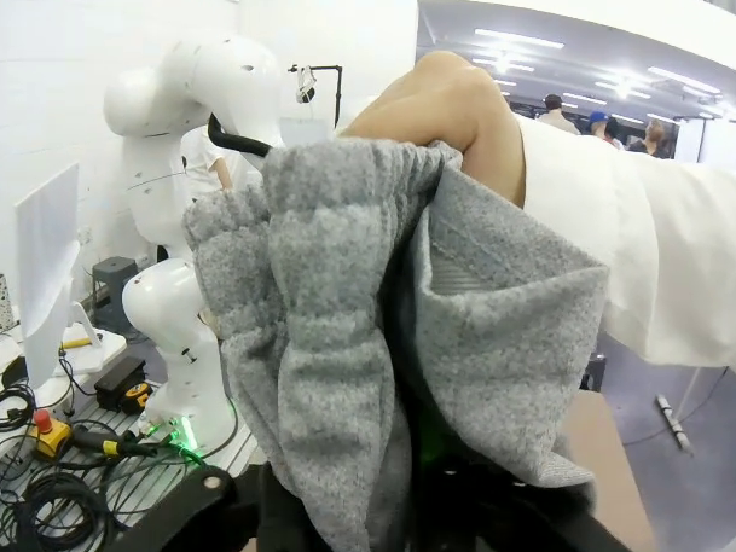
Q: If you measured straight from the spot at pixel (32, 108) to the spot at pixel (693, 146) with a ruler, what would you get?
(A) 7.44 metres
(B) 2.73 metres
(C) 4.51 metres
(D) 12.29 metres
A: (A) 7.44 metres
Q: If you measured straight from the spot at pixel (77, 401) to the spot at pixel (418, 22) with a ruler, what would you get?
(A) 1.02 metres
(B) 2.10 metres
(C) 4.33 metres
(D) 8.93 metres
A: (C) 4.33 metres
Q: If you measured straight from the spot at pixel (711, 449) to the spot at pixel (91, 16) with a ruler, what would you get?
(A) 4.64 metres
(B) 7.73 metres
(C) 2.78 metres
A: (A) 4.64 metres
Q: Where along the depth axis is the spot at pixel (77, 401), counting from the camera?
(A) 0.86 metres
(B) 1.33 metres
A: (A) 0.86 metres
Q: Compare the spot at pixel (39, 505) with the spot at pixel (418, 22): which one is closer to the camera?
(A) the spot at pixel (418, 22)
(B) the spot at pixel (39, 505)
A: (B) the spot at pixel (39, 505)
